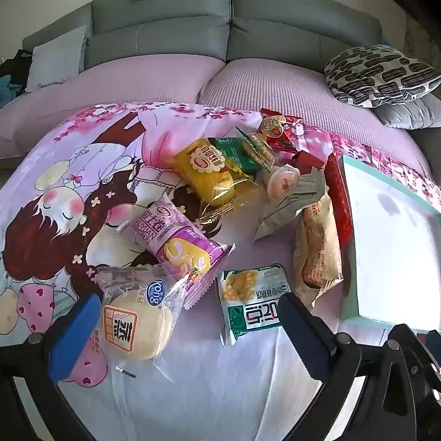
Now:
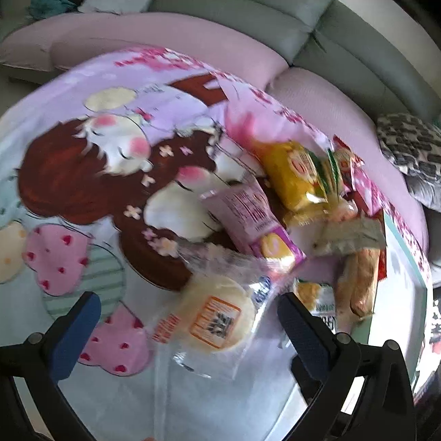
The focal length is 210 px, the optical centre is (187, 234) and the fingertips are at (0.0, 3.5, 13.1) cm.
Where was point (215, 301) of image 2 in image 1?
[109, 310]
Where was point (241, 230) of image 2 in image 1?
[148, 245]
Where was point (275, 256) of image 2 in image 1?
[179, 257]
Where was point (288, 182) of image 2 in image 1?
[197, 182]
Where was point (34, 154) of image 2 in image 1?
[10, 238]
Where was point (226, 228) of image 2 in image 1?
[145, 247]
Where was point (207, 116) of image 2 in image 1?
[125, 156]
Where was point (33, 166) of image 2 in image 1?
[11, 247]
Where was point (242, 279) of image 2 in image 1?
[136, 289]
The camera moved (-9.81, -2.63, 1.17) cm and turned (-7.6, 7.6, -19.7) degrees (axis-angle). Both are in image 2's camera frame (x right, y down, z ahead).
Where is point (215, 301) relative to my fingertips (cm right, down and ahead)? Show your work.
Same point in image 1: (109, 310)
Lens distortion: too large to triangulate
Depth ~ 11.8 cm
Right of the camera = (x - centre x) * depth / focal length = (215 - 187) * 11.8 / 210 = 1.6 cm
Down from the camera = (y - centre y) * depth / focal length = (301 - 234) * 11.8 / 210 = 3.8 cm
From the fingertips = (right, down, depth) - fingertips = (1.6, 3.8, 11.8) - (0.0, 3.5, 13.1) = (1.6, 0.3, -1.3) cm
Between the fingers? yes
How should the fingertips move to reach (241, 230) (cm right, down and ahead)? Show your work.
Same point in image 1: (148, 245)
Lens distortion: small
Without the rotation = (148, 245) rotated by (7.6, -7.6, 19.7) degrees = (122, 198)
Disparity in x = 122 - 241 = -119 px
Pixels from centre = 122 - 187 = -65 px
Depth = (focal length * move right - pixels from centre * move ahead) / disparity = (210 * (-9.81) - (-65) * 1.17) / (-119) = (-2060.1 - (-76.05)) / (-119) = -1984.05 / (-119) = 16.7 cm
Right of the camera = (x - centre x) * depth / focal length = (241 - 187) * 16.7 / 210 = 4.3 cm
Down from the camera = (y - centre y) * depth / focal length = (230 - 234) * 16.7 / 210 = -0.3 cm
From the fingertips = (right, down, depth) - fingertips = (4.3, -0.3, 16.7) - (0.0, 3.5, 13.1) = (4.3, -3.8, 3.6) cm
Between the fingers? no
